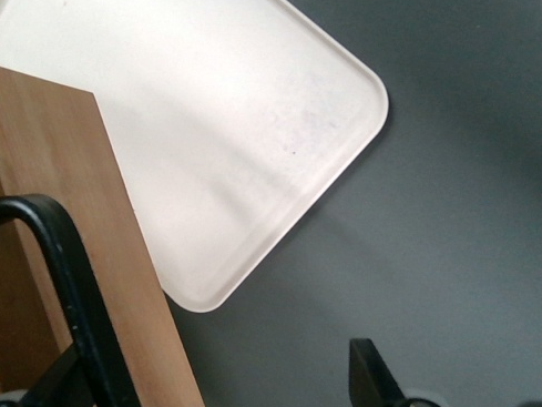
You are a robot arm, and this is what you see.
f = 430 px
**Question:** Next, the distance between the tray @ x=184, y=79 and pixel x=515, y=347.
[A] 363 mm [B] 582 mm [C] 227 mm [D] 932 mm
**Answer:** [A]

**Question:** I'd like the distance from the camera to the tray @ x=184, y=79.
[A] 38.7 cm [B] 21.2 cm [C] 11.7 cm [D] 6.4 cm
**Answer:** [A]

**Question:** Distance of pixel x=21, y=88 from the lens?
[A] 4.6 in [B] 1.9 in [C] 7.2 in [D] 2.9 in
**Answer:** [C]

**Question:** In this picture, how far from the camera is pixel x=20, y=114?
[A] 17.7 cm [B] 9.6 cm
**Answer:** [A]

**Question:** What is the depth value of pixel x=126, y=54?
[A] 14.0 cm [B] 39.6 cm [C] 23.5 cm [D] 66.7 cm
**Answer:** [B]

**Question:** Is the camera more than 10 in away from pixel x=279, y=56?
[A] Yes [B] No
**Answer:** [A]

